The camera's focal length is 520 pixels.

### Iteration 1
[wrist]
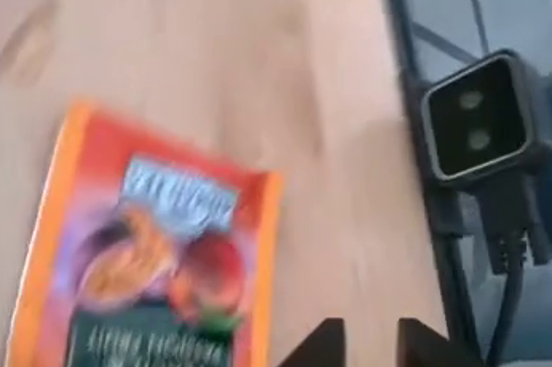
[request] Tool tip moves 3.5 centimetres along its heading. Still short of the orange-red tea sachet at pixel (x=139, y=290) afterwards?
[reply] nope

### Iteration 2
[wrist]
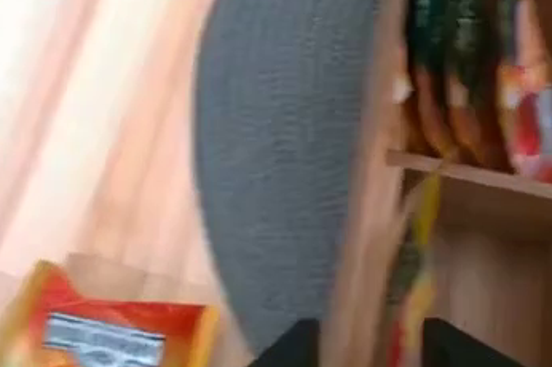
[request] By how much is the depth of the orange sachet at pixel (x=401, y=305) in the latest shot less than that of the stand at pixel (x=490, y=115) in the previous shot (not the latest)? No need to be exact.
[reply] 9 centimetres
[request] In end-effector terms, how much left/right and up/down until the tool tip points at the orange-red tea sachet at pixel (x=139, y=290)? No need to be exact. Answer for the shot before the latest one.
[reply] left: 6 centimetres, then up: 0 centimetres
